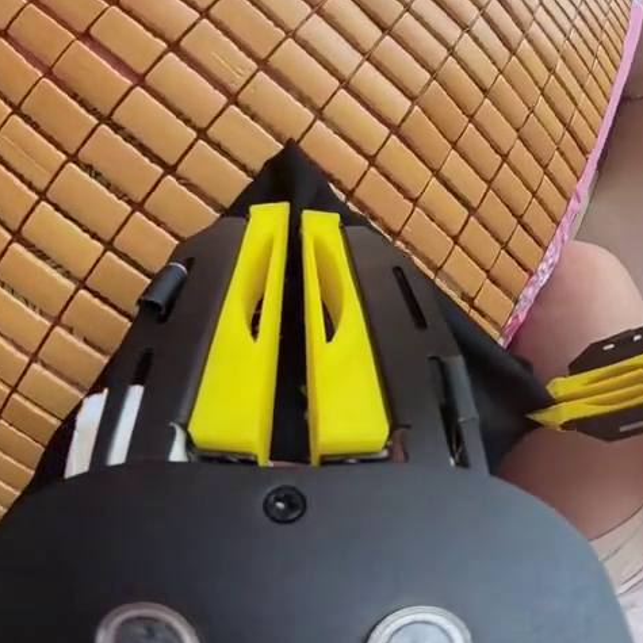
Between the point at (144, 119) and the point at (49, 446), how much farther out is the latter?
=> approximately 3.6 cm
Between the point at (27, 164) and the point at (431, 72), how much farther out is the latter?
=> approximately 6.6 cm
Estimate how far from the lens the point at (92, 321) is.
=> approximately 19.4 cm
